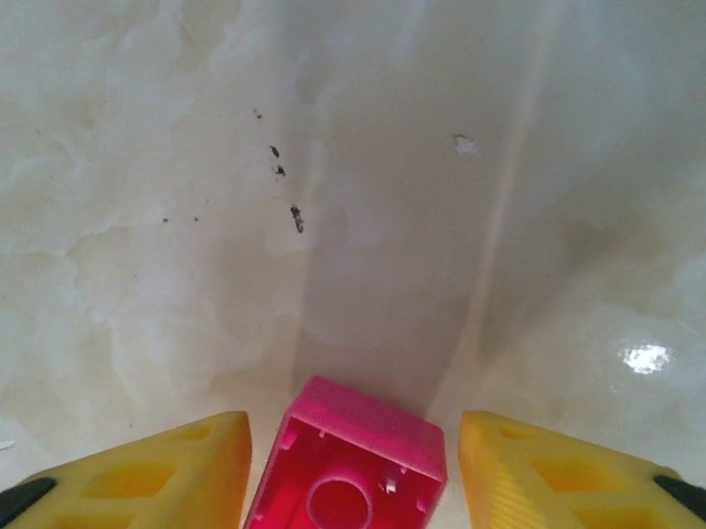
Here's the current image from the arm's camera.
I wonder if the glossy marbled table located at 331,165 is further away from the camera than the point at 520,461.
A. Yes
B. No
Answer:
A
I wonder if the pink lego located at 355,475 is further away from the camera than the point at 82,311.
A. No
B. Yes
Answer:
A
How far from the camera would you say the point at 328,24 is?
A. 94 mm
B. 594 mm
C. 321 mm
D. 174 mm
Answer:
A
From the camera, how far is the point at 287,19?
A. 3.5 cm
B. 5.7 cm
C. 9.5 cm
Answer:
C
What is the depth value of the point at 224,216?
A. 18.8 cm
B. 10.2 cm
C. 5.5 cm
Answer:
B
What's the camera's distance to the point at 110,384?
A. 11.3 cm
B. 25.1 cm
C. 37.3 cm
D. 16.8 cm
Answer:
A
